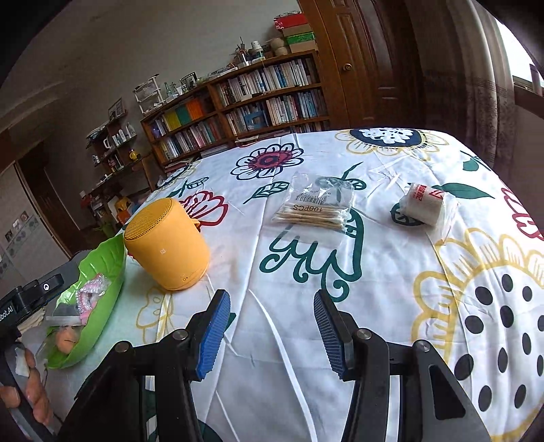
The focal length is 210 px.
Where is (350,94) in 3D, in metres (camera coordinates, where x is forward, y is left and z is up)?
(1.245, -0.588, 1.114)

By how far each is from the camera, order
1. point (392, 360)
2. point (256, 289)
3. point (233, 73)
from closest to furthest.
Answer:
1. point (392, 360)
2. point (256, 289)
3. point (233, 73)

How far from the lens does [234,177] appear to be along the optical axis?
0.371m

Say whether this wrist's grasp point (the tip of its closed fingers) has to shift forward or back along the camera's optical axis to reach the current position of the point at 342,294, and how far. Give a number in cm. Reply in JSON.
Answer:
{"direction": "forward", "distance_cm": 2.7}

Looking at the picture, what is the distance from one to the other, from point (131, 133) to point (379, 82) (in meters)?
2.447

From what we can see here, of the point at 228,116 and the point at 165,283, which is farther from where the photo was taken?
the point at 228,116

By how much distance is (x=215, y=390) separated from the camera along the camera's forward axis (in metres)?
0.124

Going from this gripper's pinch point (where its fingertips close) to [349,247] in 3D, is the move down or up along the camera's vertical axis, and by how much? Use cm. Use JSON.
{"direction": "up", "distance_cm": 3.0}

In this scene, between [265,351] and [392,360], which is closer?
[392,360]

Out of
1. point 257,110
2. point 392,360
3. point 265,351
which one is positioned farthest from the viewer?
point 257,110

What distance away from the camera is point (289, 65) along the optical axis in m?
1.082

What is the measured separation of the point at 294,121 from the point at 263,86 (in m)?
0.358

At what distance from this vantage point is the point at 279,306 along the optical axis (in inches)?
6.51

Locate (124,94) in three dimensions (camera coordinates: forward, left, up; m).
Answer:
(1.396, 1.604, 1.560)

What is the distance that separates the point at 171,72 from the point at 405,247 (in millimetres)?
2117

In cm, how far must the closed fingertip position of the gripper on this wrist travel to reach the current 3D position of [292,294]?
4.5

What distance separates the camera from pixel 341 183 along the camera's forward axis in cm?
26.0

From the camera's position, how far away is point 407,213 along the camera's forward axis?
180 mm

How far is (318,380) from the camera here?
11.4cm

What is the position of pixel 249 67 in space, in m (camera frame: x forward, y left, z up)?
(1.095, 0.173, 1.211)

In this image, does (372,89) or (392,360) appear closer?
(392,360)

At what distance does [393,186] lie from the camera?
231mm

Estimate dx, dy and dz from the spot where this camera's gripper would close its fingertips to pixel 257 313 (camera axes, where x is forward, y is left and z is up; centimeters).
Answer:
(3.6, 1.4, -2.5)

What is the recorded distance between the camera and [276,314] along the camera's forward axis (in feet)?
0.528

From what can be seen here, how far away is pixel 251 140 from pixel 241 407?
1.683m

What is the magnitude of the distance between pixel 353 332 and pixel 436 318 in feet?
0.320

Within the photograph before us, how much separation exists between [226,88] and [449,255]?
5.588ft
